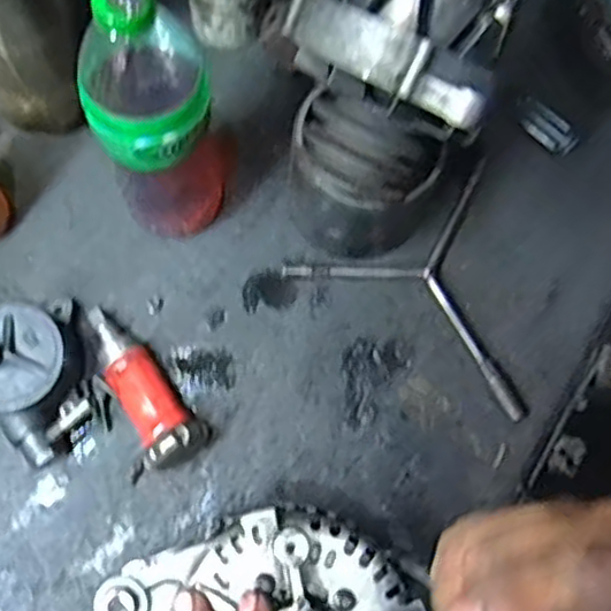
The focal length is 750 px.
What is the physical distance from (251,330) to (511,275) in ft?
0.721

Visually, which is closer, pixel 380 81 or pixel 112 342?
pixel 380 81

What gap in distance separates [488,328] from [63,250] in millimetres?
354

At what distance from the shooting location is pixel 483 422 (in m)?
0.591

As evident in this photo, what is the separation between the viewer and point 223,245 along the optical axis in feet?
2.038

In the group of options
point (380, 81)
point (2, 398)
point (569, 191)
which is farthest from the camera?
point (569, 191)

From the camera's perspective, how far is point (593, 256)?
0.635 meters

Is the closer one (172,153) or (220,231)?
(172,153)

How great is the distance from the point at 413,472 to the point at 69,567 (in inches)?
10.47

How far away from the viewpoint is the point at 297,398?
23.42 inches

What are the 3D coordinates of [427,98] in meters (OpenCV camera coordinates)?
(0.066, -0.111, 0.403)

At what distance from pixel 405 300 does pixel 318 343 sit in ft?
0.259

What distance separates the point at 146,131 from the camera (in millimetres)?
438

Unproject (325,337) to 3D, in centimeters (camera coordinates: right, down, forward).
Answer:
(1.6, 2.6, 60.6)

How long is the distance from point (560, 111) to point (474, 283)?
0.167 m

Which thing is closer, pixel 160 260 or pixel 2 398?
pixel 2 398

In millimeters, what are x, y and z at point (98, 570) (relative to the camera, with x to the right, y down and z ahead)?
(-152, 194, 552)

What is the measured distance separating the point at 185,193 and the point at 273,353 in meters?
0.146

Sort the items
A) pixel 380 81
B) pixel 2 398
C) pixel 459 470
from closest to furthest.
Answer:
pixel 380 81
pixel 2 398
pixel 459 470

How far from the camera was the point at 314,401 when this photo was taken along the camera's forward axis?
23.45 inches

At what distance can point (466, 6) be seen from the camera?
0.409 metres

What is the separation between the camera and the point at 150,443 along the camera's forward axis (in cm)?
53.7

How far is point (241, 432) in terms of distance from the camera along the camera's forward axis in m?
0.585
